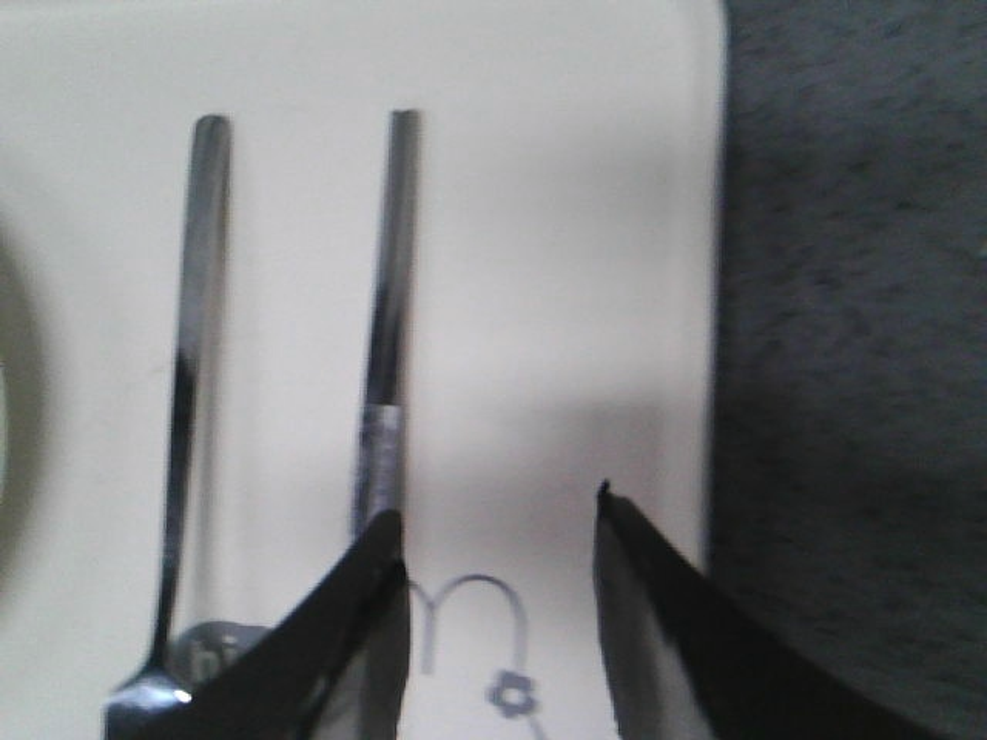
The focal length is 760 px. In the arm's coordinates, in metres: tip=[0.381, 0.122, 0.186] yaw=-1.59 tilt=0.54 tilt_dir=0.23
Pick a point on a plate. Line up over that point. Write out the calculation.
Plate: pixel (563, 301)
Spot straight below the gripper: (548, 528)
Offset right in the image ≈ 0.006 m
Offset up in the image ≈ 0.055 m
Image right, in the arm's axes = (cos(yaw), sin(yaw)) = (cos(-1.59), sin(-1.59)) = (-0.019, -1.000)
Image up, in the arm's axes = (-sin(yaw), cos(yaw)) = (1.000, -0.019)
Move = offset right × image right + offset up × image up = 0.006 × (-0.019, -1.000) + 0.055 × (1.000, -0.019) = (0.055, -0.007) m
Goal = tip + move = (0.381, 0.122) + (0.055, -0.007) = (0.436, 0.115) m
Distance to move = √(0.055² + (-0.007)²) = 0.055 m
Lined up to begin with (within 0.02 m)? 0.055 ≥ 0.02, so no
